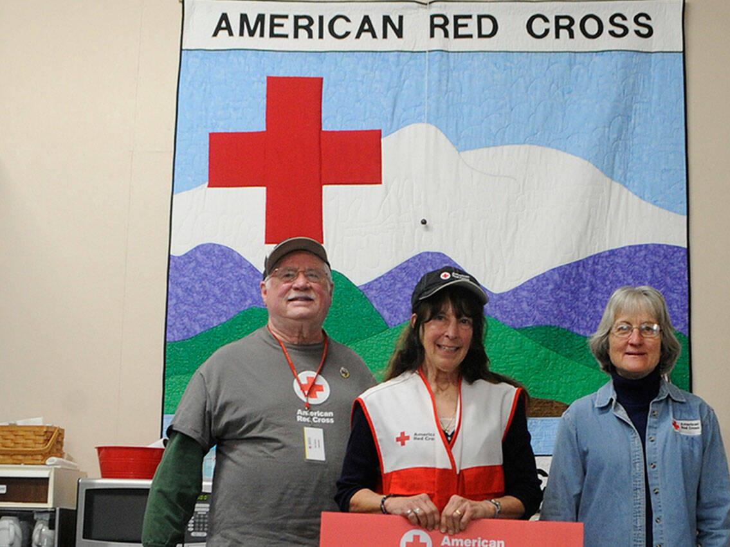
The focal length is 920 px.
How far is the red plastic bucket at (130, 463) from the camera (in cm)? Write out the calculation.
Edge pixels: (97, 457), (161, 459)
True size ≈ 21.9 cm
Size in the image = sqrt((161 - 97)^2 + (459 - 457)^2) = 64 px
Distance = focal length * true size / size in the image = 920 * 21.9 / 64 = 314.8 cm
